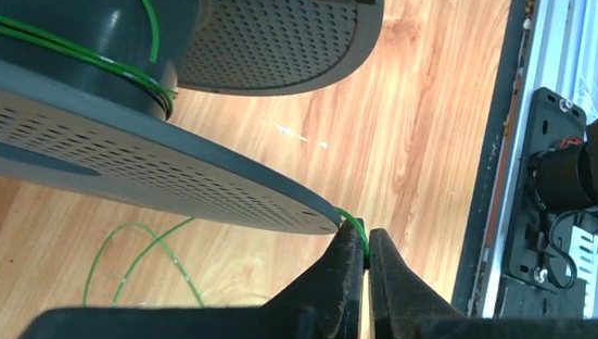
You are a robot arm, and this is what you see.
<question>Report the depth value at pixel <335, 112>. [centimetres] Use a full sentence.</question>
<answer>From the viewpoint of this photo, pixel <335, 112> is 38.3 centimetres away.</answer>
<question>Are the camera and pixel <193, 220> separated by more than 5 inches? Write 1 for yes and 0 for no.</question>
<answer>1</answer>
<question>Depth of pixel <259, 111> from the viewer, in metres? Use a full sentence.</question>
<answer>From where the picture was taken, pixel <259, 111> is about 0.364 metres away.</answer>
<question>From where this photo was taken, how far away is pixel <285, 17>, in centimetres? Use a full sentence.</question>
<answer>Pixel <285, 17> is at a depth of 15.0 centimetres.</answer>
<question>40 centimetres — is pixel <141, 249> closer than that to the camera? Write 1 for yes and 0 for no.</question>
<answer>1</answer>
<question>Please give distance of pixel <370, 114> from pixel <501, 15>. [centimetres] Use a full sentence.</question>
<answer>Pixel <370, 114> and pixel <501, 15> are 20.3 centimetres apart.</answer>
